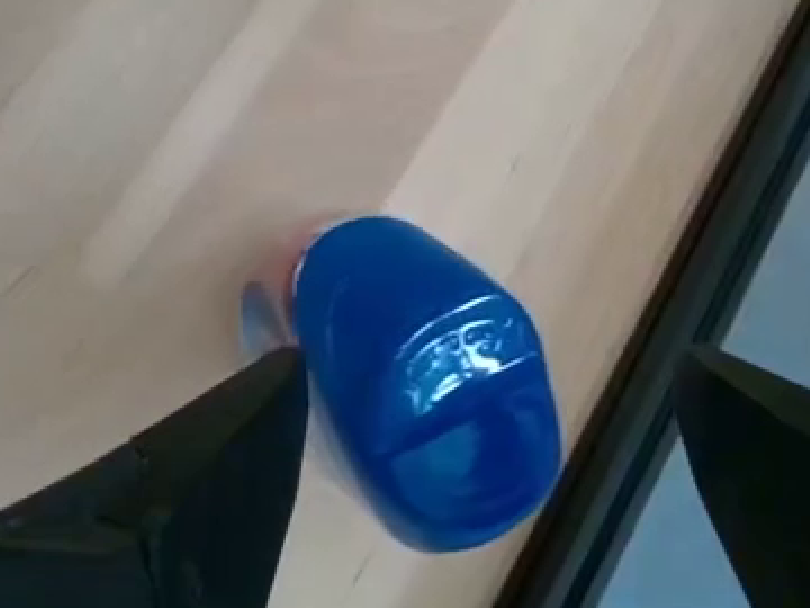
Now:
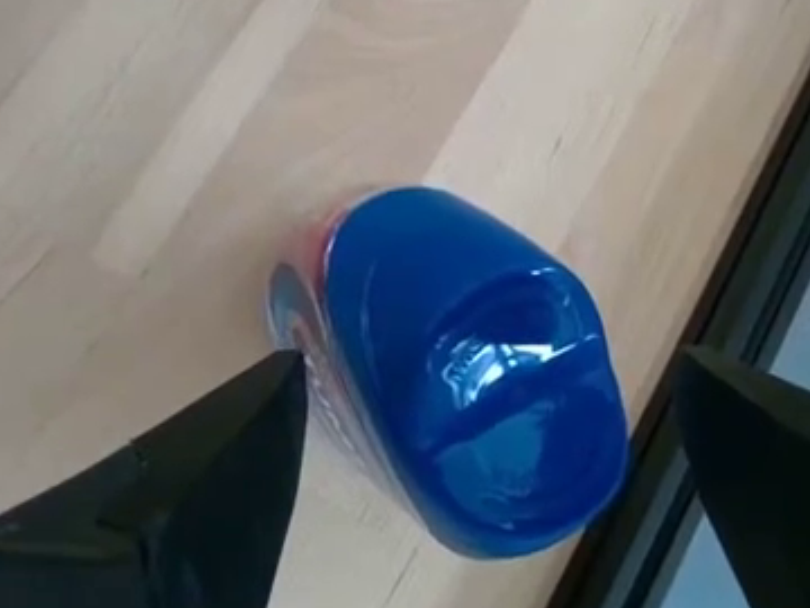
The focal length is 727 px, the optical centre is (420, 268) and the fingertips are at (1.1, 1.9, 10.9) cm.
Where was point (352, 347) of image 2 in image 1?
[317, 361]
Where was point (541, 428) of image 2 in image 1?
[488, 434]
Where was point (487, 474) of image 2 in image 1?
[438, 476]
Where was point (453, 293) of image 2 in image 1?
[411, 315]
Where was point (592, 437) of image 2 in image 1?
[534, 442]
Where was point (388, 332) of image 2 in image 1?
[351, 348]
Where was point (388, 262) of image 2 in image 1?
[352, 286]
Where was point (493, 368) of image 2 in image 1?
[448, 380]
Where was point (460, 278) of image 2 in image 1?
[417, 302]
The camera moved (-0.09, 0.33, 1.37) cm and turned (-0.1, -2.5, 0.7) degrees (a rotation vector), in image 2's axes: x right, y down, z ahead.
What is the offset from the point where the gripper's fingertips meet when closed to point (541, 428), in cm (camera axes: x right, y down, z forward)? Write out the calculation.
In image 1: (488, 434)
Lens distortion: small
Without the rotation = (488, 434) rotated by (0.1, 2.5, -0.7) degrees = (522, 432)
Disparity in x = 522 - 541 = -19 px
Pixels from centre = 522 - 420 = 102 px
Depth = (focal length · move right - pixels from centre · move ahead) / disparity = (727 · (-0.09) - 102 · 1.37) / (-19) = (-65.43 - 139.74) / (-19) = -205.17 / (-19) = 10.8 cm
Right of the camera = (x - centre x) · depth / focal length = (541 - 420) · 10.8 / 727 = 1.8 cm
Down from the camera = (y - centre y) · depth / focal length = (428 - 268) · 10.8 / 727 = 2.4 cm
From the fingertips = (right, down, depth) - fingertips = (1.8, 2.4, 10.8) - (1.1, 1.9, 10.9) = (0.7, 0.5, -0.1) cm
Is that point where the fingertips would close? yes
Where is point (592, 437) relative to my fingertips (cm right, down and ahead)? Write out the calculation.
In image 1: (534, 442)
Lens distortion: small
Without the rotation = (534, 442) rotated by (0.1, 2.5, -0.7) degrees = (569, 440)
Disparity in x = 569 - 592 = -23 px
Pixels from centre = 569 - 420 = 149 px
Depth = (focal length · move right - pixels from centre · move ahead) / disparity = (727 · (-0.09) - 149 · 1.37) / (-23) = (-65.43 - 204.13) / (-23) = -269.56 / (-23) = 11.7 cm
Right of the camera = (x - centre x) · depth / focal length = (592 - 420) · 11.7 / 727 = 2.8 cm
Down from the camera = (y - centre y) · depth / focal length = (437 - 268) · 11.7 / 727 = 2.7 cm
From the fingertips = (right, down, depth) - fingertips = (2.8, 2.7, 11.7) - (1.1, 1.9, 10.9) = (1.7, 0.8, 0.8) cm
Is that point where the fingertips would close? maybe
